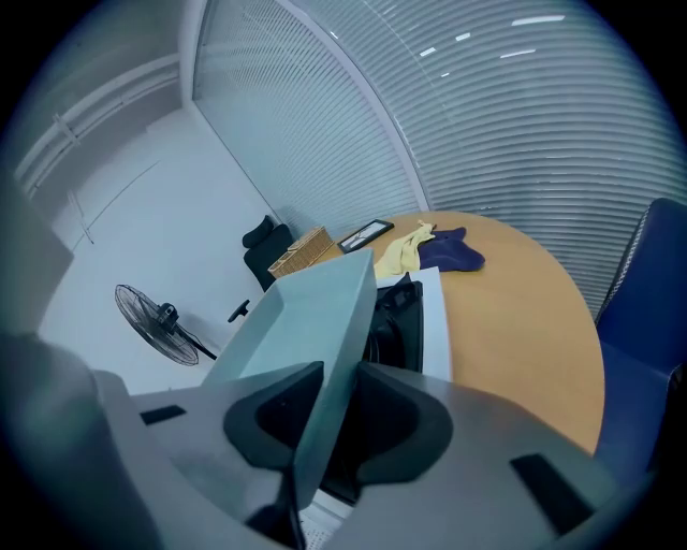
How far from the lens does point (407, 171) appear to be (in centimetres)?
44.5

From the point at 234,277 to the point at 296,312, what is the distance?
4.301 feet

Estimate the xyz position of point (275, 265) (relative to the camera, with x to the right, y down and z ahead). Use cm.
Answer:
(-30.7, -4.8, 68.0)

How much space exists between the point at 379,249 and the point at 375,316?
315 millimetres

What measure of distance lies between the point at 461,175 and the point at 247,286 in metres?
1.516

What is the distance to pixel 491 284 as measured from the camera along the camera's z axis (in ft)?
0.625

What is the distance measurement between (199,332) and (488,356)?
1.713 m

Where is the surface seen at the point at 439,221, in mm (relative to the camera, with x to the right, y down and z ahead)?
(254, -148, 390)

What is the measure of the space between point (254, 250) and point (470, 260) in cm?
134.5

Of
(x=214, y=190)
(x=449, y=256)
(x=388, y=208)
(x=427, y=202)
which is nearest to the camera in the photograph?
(x=449, y=256)

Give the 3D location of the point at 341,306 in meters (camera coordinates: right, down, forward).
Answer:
(-0.004, 0.032, 0.171)

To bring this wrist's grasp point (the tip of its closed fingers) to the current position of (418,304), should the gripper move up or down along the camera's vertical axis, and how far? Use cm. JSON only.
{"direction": "up", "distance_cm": 2.6}

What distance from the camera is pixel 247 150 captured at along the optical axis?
2.665 feet

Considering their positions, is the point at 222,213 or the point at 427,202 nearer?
the point at 427,202

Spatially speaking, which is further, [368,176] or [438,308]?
[368,176]

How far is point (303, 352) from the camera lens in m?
0.143

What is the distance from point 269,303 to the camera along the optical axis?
0.200 meters

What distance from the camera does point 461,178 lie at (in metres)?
0.373

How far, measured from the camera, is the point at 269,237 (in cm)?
118.4

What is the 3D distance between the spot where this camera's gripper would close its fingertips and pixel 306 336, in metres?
0.060

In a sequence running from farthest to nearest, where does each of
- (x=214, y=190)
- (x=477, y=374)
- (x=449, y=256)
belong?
1. (x=214, y=190)
2. (x=449, y=256)
3. (x=477, y=374)

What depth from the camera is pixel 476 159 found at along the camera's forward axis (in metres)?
0.310

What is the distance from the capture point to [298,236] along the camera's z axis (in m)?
1.233

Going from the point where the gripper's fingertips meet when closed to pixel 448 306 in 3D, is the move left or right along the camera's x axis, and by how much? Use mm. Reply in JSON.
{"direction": "right", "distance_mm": 155}

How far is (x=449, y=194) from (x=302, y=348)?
566 millimetres

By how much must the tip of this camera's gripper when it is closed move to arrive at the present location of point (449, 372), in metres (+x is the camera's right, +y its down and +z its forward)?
(0.081, 0.015, -0.013)

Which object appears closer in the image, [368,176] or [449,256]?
[449,256]
